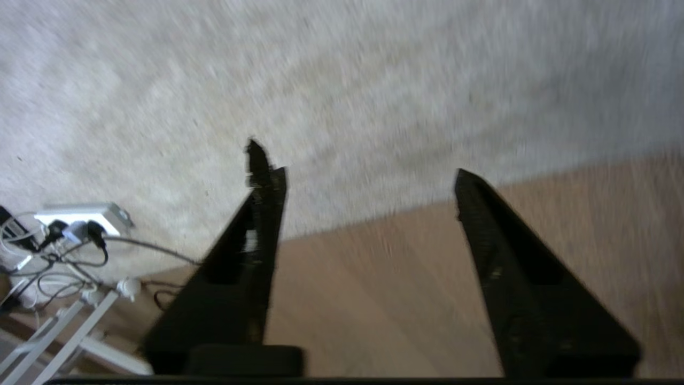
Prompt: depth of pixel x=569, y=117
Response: It's 30.2cm away.

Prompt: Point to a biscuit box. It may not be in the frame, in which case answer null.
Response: null

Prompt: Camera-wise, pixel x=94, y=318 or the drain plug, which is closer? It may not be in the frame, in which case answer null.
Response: null

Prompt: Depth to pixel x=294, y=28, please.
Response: I'd say 31.8cm.

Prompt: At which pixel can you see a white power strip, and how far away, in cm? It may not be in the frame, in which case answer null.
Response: x=80, y=216, 61.0cm

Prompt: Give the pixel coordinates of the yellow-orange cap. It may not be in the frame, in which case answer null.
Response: null

